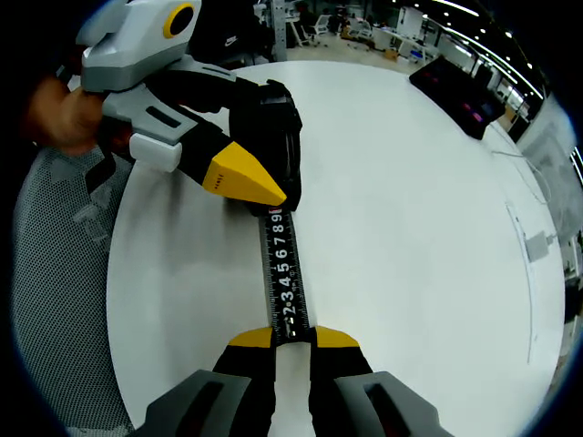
1. What distance separates the black tape measure located at (266, 123) from the camera? (in centimetres) Number only.
11.0
2. Is the blade located at (283, 274) in front of the spot at (358, 190), as seen from the camera? (yes/no)
yes
3. I want the one farther from the camera, the spot at (370, 305) or the spot at (157, 125).
spot at (370, 305)
4. closest to cam between the spot at (310, 244) and the spot at (358, 347)?
spot at (358, 347)
